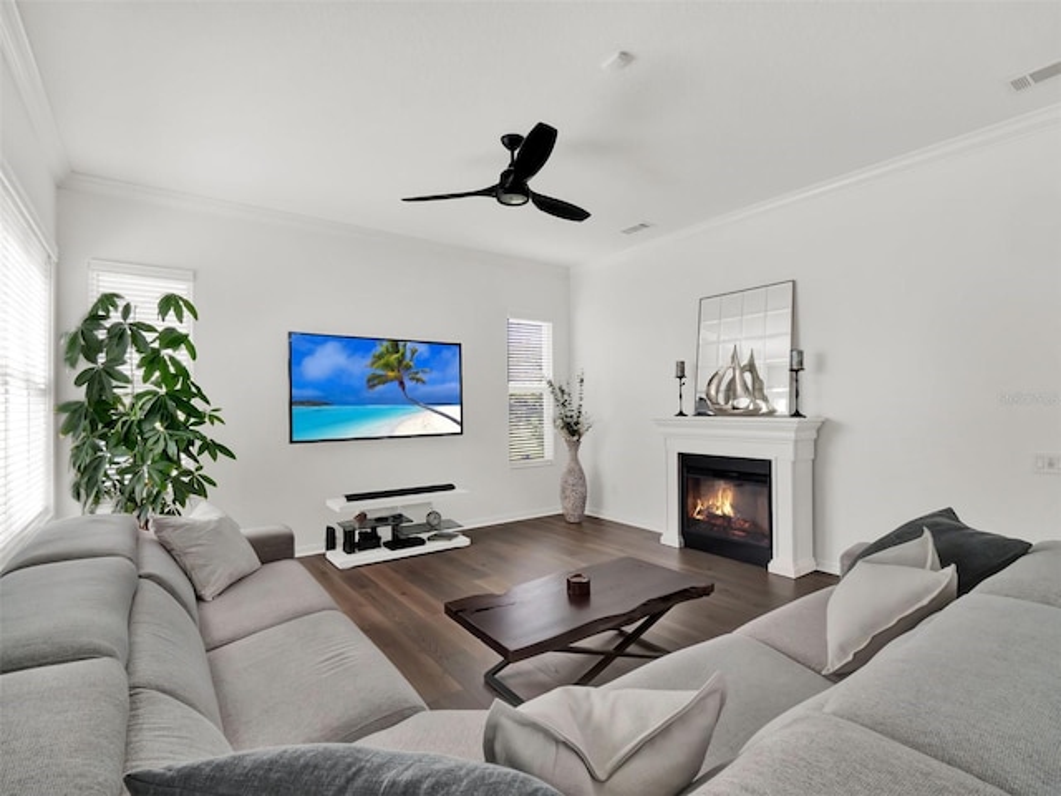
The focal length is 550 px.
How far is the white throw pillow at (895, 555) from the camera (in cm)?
173.7
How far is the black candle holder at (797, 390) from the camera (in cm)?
413.3
